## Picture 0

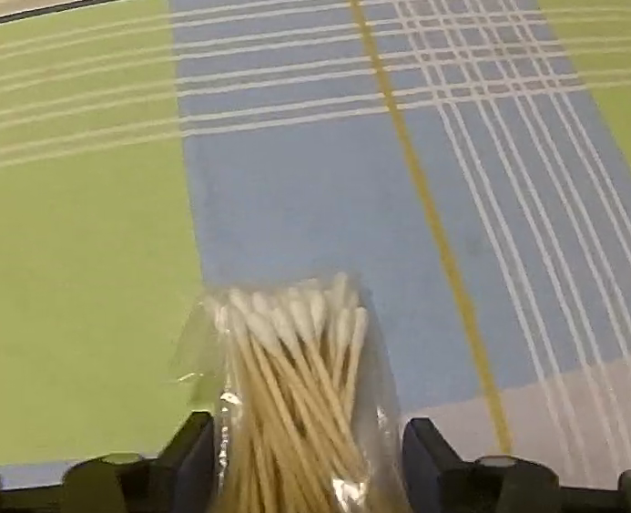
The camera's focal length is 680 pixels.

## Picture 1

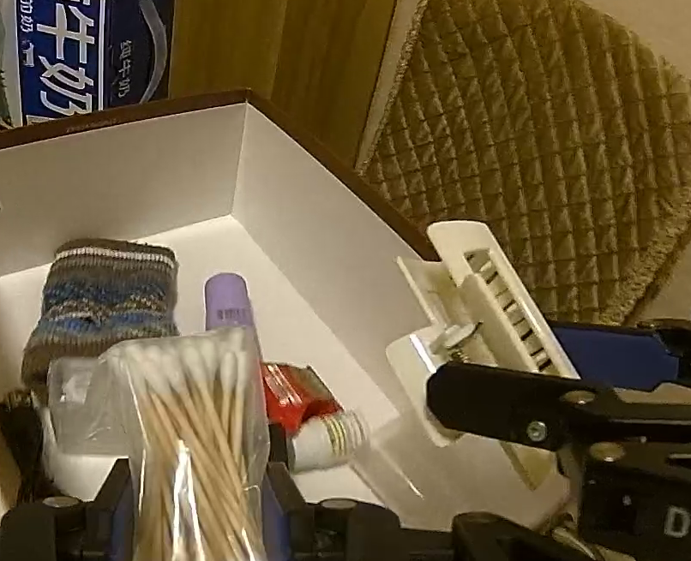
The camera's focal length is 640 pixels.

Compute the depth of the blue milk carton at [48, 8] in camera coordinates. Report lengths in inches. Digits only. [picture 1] 16.1
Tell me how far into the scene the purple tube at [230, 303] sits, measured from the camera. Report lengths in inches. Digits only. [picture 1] 15.9
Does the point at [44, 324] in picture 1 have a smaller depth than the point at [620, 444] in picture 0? No
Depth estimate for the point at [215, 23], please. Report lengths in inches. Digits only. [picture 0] 9.3
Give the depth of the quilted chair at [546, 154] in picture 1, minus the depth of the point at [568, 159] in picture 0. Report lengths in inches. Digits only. 18.9
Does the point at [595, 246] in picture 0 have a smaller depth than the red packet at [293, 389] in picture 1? Yes
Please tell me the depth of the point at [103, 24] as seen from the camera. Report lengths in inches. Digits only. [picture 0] 9.2
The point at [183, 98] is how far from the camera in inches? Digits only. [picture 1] 16.2
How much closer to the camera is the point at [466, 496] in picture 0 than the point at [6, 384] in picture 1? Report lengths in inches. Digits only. 9.5
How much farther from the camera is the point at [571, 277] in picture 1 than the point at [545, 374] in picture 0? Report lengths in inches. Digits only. 20.4
